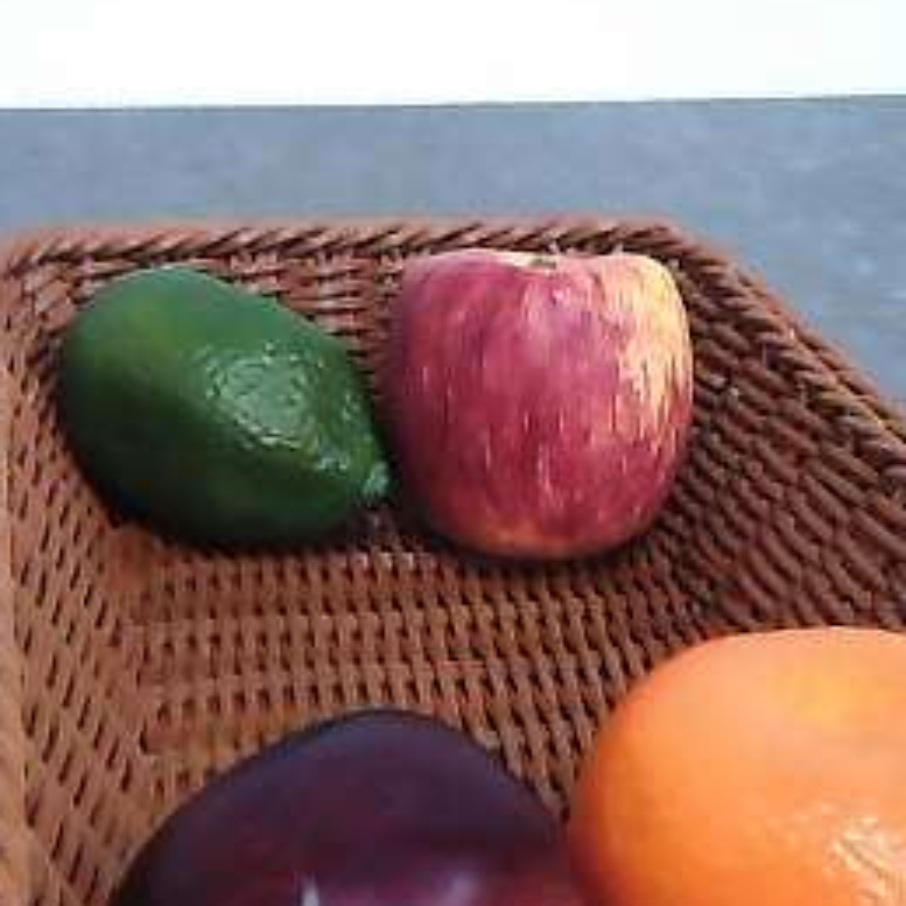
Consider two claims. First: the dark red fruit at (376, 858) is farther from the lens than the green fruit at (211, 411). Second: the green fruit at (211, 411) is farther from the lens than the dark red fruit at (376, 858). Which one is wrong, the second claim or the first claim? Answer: the first claim
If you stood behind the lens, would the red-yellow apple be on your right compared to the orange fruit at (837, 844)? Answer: no
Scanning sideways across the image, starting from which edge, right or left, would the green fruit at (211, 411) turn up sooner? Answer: left
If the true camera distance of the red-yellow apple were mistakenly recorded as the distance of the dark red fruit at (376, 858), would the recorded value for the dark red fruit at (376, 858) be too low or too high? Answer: too high
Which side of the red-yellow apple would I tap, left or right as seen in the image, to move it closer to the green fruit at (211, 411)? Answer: right
